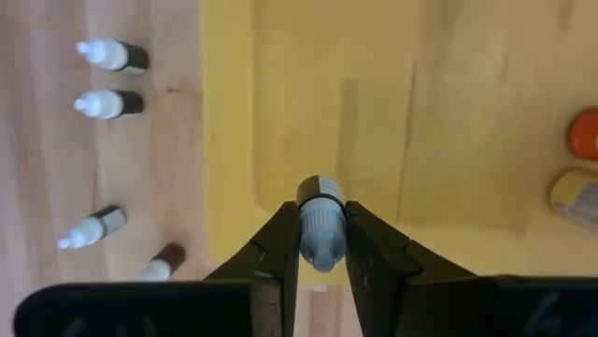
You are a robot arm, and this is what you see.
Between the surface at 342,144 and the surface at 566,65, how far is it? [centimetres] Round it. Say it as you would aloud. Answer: Fourteen centimetres.
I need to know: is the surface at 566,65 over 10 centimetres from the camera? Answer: Yes.
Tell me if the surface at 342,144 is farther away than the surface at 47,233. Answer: No.
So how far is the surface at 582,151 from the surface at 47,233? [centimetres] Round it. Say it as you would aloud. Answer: Thirty-nine centimetres.
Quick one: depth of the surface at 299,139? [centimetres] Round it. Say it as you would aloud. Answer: Twenty-one centimetres.
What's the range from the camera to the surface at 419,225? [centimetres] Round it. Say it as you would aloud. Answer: Twenty-one centimetres.
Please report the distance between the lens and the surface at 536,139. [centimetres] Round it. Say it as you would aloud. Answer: Nineteen centimetres.
